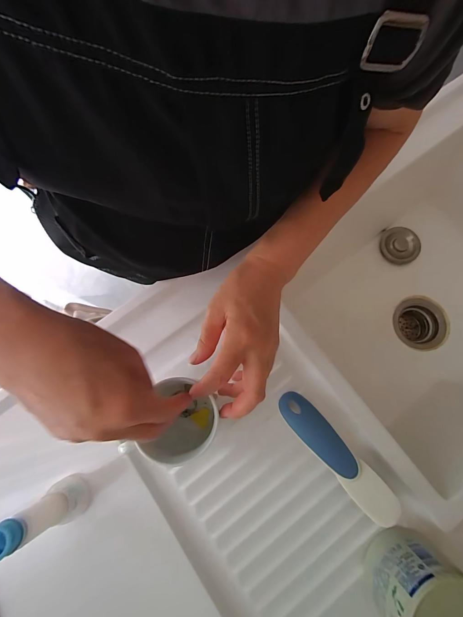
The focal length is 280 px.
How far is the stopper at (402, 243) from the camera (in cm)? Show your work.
Edge pixels: (378, 246), (421, 246)
True span parallel to the image plane: about 9.4 cm
Span in pixels = 421 - 378 = 43 px
Distance from the camera = focal length * true span / span in pixels = 280 * 9.4 / 43 = 61.2 cm
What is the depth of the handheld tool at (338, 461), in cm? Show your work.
Edge pixels: (283, 394), (396, 523)
True span parallel to the image plane: about 20.2 cm
Span in pixels = sqrt((396 - 283)^2 + (523 - 394)^2) = 171 px
Distance from the camera = focal length * true span / span in pixels = 280 * 20.2 / 171 = 33.1 cm
